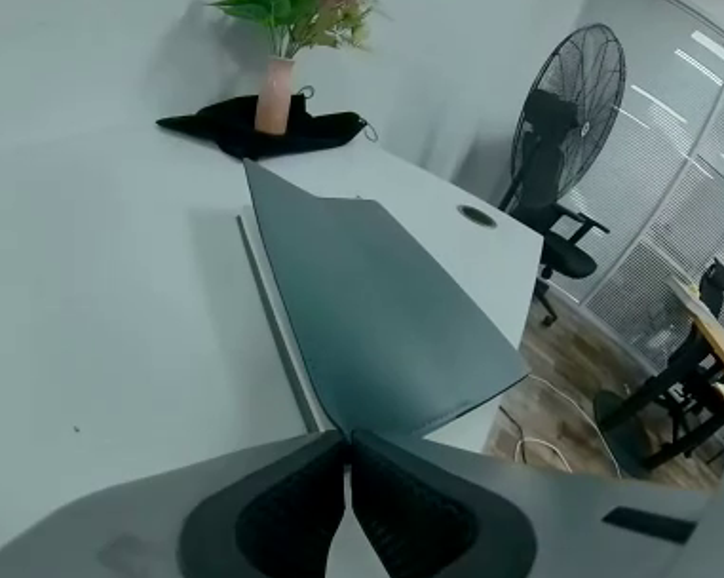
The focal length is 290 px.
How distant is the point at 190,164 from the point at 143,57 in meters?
0.226

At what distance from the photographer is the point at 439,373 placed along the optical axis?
15.7 centimetres

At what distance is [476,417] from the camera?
0.507 feet

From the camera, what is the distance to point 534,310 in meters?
1.716

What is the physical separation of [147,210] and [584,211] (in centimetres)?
238.1

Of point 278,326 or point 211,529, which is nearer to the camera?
point 211,529

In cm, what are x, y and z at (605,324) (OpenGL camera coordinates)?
(188.2, -26.5, -186.9)

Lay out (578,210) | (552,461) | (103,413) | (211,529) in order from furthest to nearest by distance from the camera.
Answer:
(578,210), (552,461), (103,413), (211,529)

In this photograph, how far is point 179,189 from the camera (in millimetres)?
236

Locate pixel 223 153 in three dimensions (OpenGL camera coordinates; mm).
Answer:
(-178, 178, -327)

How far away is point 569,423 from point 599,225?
3.908ft

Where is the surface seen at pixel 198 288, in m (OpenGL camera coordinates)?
(-0.100, 0.001, -0.160)

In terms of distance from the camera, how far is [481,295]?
0.821 feet

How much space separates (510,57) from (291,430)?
2.184 metres

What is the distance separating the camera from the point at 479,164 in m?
1.947

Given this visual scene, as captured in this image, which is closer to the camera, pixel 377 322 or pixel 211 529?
pixel 211 529

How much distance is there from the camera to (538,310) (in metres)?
1.733

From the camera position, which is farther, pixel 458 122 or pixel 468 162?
pixel 468 162

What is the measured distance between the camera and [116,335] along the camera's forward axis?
11.9cm

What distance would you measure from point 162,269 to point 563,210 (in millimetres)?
1620

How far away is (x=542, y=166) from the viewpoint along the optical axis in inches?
41.04

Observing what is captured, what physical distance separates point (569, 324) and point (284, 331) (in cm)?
218.5

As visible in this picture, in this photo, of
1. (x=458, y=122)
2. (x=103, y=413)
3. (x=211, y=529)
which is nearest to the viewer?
(x=211, y=529)
